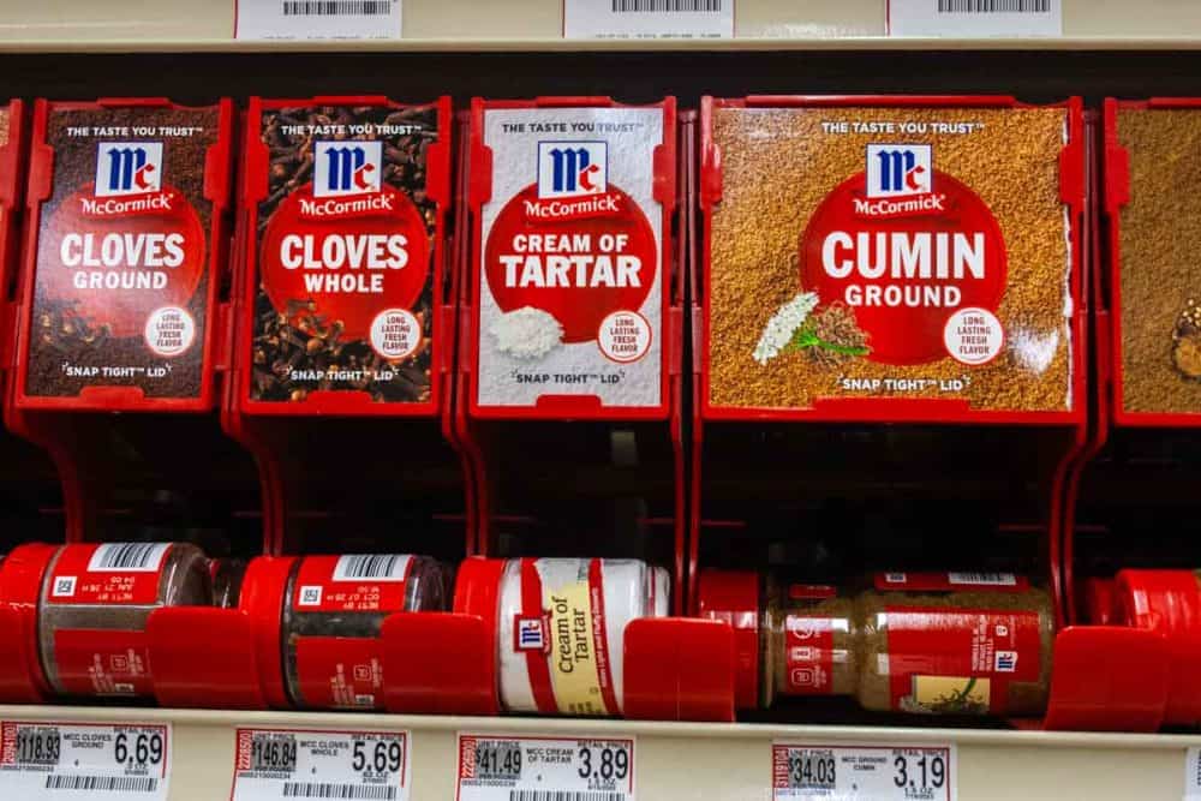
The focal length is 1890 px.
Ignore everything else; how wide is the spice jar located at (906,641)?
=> To grasp the spice jar located at (906,641), the gripper must open about 0.041 m.
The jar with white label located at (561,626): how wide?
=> The real width of the jar with white label located at (561,626) is roughly 0.046 m.
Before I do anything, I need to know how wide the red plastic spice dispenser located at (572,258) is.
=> The red plastic spice dispenser located at (572,258) is roughly 0.062 m across.
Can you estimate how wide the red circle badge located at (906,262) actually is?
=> The width across the red circle badge located at (906,262) works out to 0.063 m.
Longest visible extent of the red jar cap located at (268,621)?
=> The actual length of the red jar cap located at (268,621) is close to 0.046 m.
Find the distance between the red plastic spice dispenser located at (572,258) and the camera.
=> The z-distance from the camera to the red plastic spice dispenser located at (572,258) is 0.595 m.
